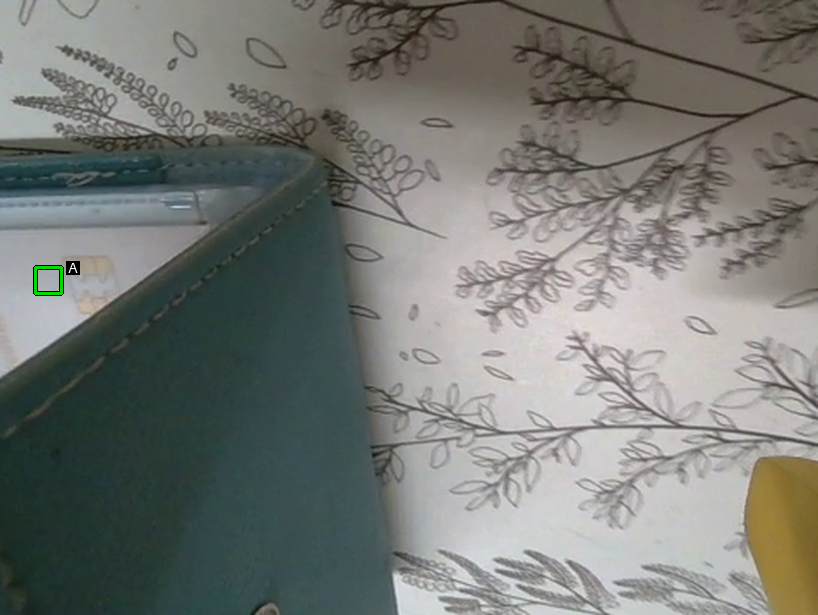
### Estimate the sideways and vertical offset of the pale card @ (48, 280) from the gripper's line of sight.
Left 0.075 m / up 0.015 m

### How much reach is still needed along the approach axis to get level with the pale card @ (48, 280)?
0.035 m

